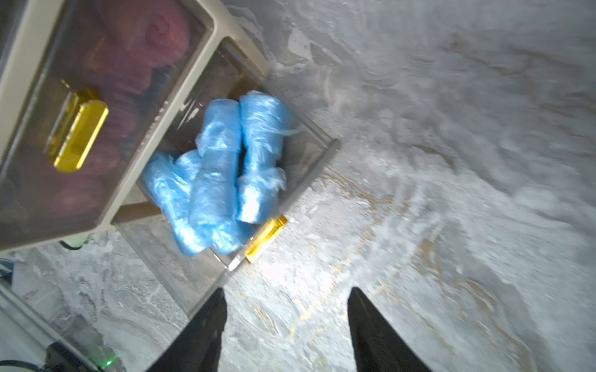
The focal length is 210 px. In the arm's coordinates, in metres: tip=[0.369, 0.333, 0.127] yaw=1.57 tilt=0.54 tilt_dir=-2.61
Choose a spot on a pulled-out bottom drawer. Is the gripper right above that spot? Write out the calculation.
Pulled-out bottom drawer: at (325, 161)
Going straight down, the gripper lands at: (324, 237)
Offset right in the picture ≈ 0.001 m
Offset up in the picture ≈ 0.070 m
Picture right, in the arm's axes = (cos(yaw), sin(yaw)) = (cos(1.57), sin(1.57)) = (0.001, 1.000)
Picture up, in the arm's axes = (-sin(yaw), cos(yaw)) = (-1.000, 0.001)
Move = offset right × picture right + offset up × picture up = 0.001 × (0.001, 1.000) + 0.070 × (-1.000, 0.001) = (-0.070, 0.001) m
Target = tip + move = (0.369, 0.333) + (-0.070, 0.001) = (0.299, 0.334) m
Length of the move = √((-0.070)² + 0.001²) = 0.070 m
Lined up (within 0.02 m)? 0.070 ≥ 0.02, so no
